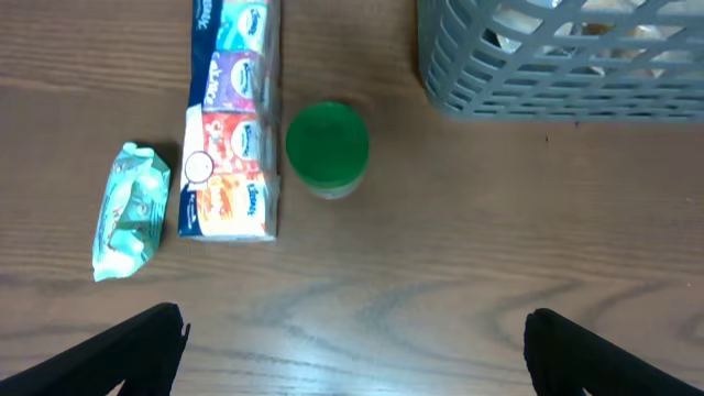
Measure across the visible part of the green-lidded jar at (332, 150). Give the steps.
Actual size ≈ 6.4 cm
Edges: (286, 150), (369, 150)
Size in the image = 369 − 286 = 83 px
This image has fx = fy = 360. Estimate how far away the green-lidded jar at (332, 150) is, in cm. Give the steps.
Distance = focal length × actual size / size in the image = 360 × 6.4 / 83 = 27.8 cm
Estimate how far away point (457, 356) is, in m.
0.336
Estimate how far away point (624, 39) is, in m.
0.188
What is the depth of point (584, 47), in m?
0.198
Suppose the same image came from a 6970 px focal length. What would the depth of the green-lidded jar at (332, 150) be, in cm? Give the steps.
Distance = focal length × actual size / size in the image = 6970 × 6.4 / 83 = 537.4 cm
